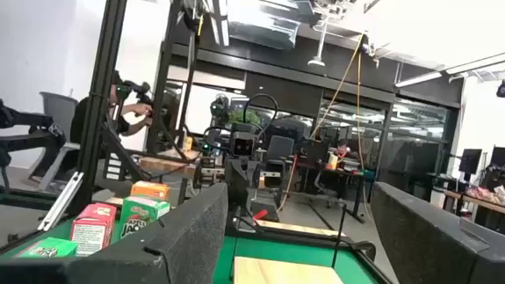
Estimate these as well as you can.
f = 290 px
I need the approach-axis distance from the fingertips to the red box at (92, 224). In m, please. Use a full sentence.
In the pointing direction, the distance still to close between the jaws and the red box at (92, 224) is 0.228m.
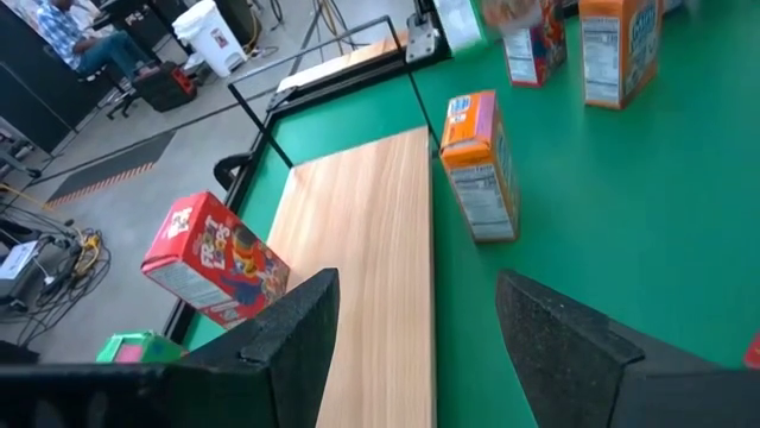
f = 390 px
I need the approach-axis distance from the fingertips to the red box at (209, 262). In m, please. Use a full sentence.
In the pointing direction, the distance still to close between the jaws and the red box at (209, 262) is 0.171m.
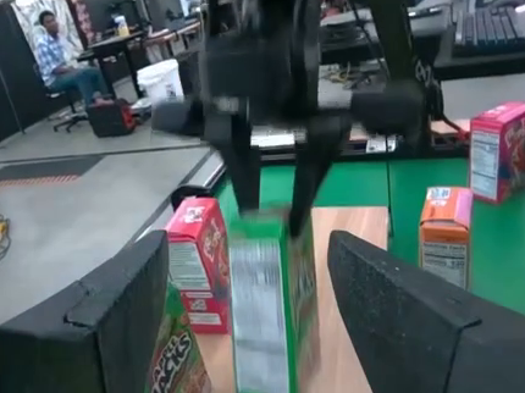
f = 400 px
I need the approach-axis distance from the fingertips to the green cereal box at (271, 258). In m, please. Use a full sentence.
In the pointing direction, the distance still to close between the jaws and the green cereal box at (271, 258) is 0.120m.
